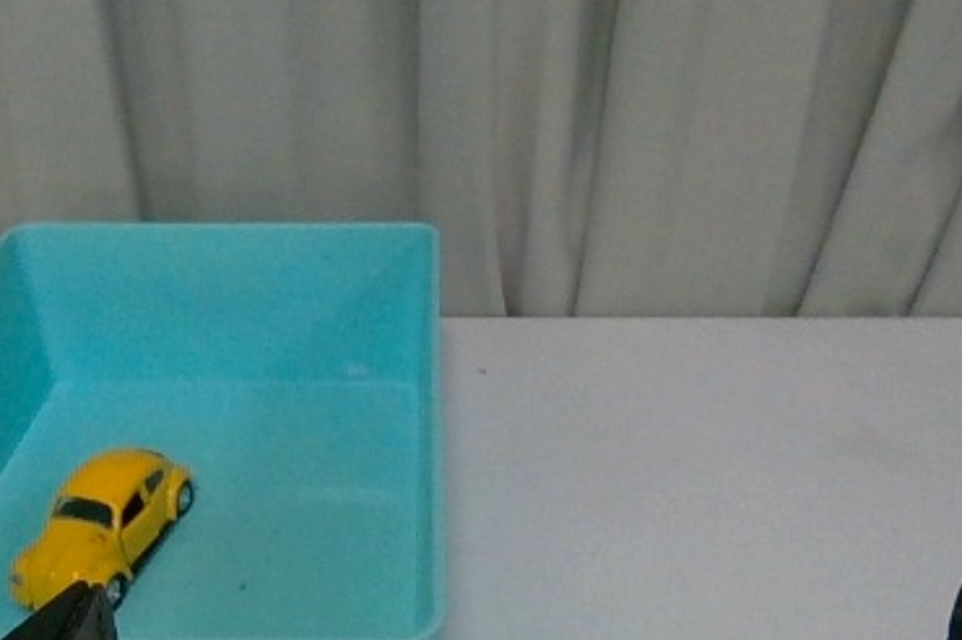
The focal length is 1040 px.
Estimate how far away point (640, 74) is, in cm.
58.6
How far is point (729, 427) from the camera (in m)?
0.604
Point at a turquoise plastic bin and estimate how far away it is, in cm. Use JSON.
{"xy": [276, 427], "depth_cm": 58.0}
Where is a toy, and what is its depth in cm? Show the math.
Position in the image: (126, 498)
Edge pixels: (55, 499), (141, 563)
Size in the image = √((141 - 55)² + (563 - 499)²) = 107 px
True size ≈ 4.6 cm
Depth = focal length · true size / size in the image = 1040 · 4.6 / 107 = 44.7 cm
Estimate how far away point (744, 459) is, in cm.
57.4
